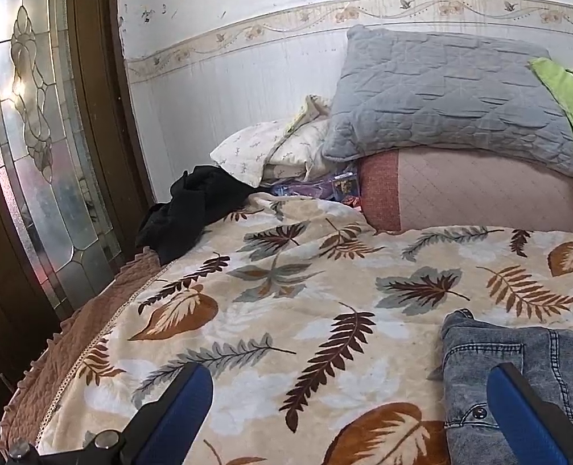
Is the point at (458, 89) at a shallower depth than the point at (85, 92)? Yep
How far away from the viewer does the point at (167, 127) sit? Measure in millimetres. 1284 mm
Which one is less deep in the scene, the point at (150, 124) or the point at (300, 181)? The point at (300, 181)
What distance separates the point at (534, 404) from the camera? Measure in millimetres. 70 mm
